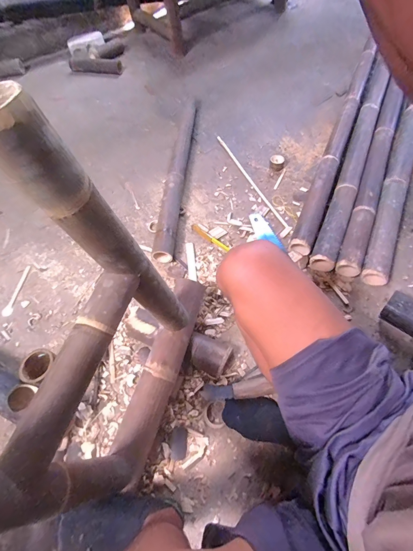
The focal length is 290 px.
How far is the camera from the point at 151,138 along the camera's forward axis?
1244mm

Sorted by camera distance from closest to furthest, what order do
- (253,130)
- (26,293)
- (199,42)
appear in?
1. (26,293)
2. (253,130)
3. (199,42)

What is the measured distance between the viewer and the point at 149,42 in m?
1.659

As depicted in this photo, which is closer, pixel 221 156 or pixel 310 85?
pixel 221 156

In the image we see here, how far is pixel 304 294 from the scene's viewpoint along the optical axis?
0.408 metres

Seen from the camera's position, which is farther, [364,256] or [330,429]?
[364,256]

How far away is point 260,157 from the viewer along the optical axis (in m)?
1.139

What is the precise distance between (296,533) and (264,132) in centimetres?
128.0

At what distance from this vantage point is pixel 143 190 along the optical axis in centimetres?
108.8

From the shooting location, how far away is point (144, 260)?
462 mm

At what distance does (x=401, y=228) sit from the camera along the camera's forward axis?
928mm

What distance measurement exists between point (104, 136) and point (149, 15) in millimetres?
1012

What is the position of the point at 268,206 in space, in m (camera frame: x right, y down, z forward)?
(0.218, -0.244, 1.017)

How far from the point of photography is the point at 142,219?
1.013 metres

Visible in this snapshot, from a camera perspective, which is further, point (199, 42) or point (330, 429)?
point (199, 42)

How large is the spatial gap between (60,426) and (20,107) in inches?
14.23

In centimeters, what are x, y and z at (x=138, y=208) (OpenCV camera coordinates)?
(-24.4, -24.1, 104.0)

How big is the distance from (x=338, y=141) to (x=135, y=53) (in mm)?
1320

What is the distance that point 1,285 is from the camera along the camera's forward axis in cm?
90.7

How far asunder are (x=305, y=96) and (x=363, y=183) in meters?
0.640

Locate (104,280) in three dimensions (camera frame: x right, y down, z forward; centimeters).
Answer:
(-15.8, 0.8, 44.8)

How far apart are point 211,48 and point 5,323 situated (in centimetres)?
158.1

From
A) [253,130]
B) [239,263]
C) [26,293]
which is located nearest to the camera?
[239,263]
